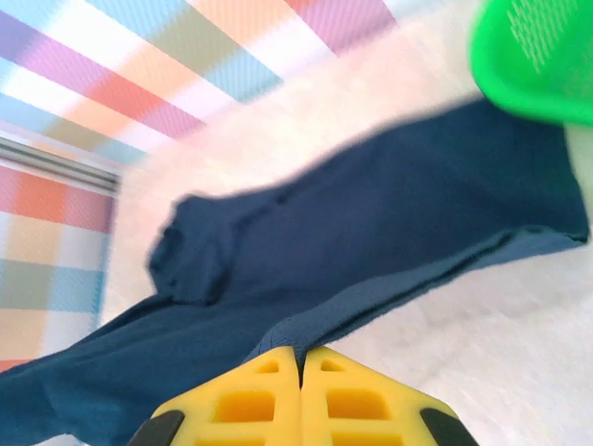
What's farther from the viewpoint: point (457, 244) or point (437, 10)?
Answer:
Point (437, 10)
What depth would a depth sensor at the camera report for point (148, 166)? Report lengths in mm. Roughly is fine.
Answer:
Approximately 741 mm
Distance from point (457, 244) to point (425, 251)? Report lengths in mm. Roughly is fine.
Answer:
Approximately 28 mm
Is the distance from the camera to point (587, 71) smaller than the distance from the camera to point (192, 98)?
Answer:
Yes
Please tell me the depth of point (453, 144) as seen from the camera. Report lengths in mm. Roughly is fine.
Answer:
Approximately 358 mm
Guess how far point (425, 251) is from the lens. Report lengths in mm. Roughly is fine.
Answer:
Approximately 345 mm
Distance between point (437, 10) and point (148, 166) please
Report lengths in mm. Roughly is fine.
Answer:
Approximately 568 mm
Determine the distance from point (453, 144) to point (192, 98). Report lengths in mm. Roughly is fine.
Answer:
Approximately 407 mm
